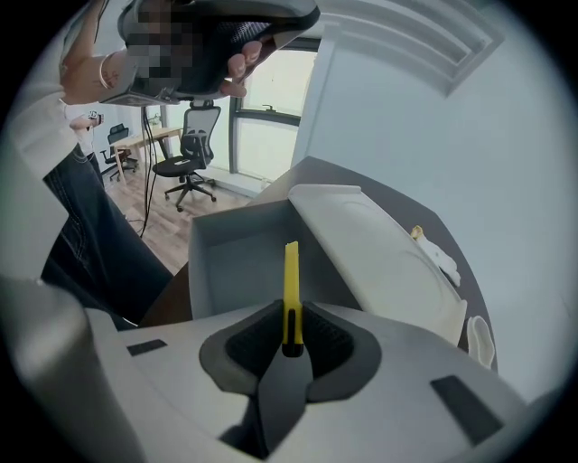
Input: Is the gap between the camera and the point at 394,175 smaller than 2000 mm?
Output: Yes
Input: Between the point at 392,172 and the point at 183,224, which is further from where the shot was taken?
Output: The point at 183,224
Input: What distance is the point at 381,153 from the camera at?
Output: ~975 mm
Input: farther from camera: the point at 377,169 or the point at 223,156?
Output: The point at 223,156
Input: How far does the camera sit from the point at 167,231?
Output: ~1139 mm
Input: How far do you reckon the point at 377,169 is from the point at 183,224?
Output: ~2023 mm
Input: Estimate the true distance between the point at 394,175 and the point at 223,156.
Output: ~2249 mm
